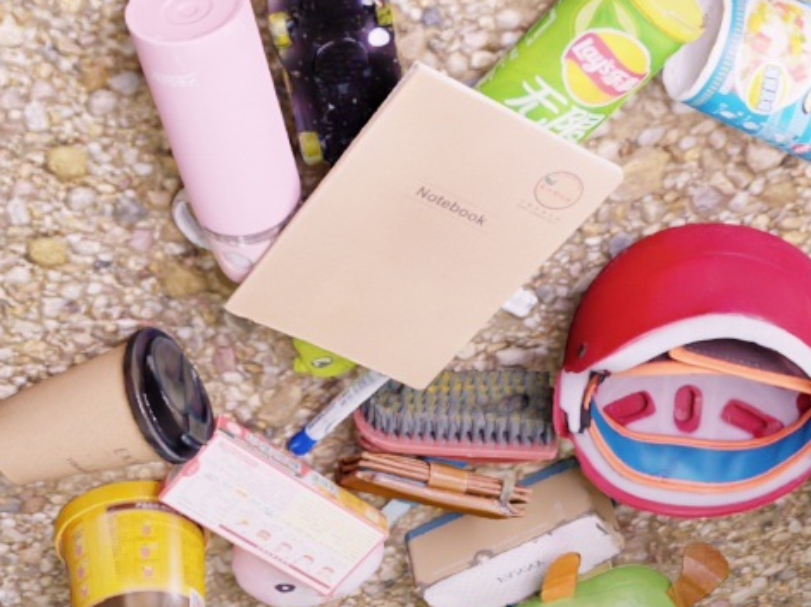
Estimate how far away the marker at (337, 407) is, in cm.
111.7
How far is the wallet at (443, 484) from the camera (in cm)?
116.4
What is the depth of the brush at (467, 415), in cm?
113.6
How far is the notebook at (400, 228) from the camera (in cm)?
92.9
